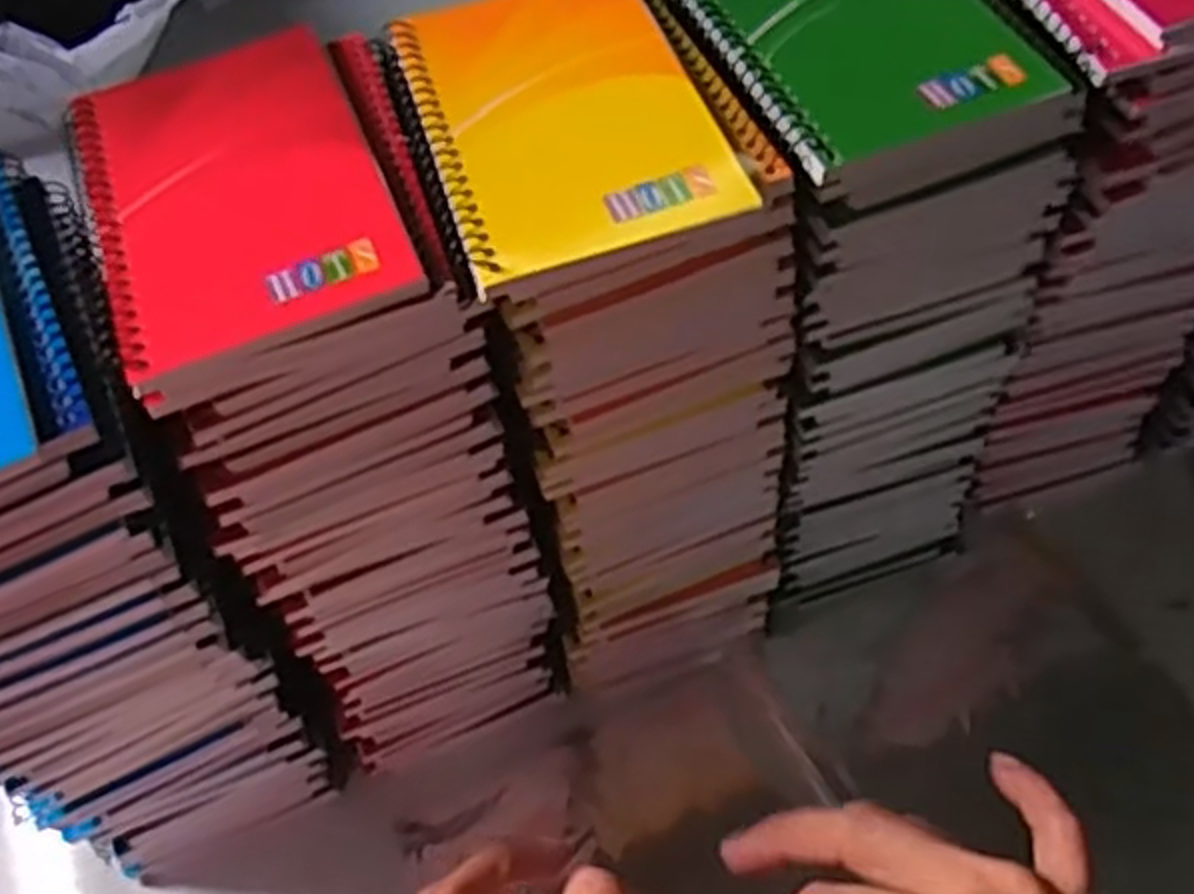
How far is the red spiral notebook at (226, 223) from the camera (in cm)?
33.9
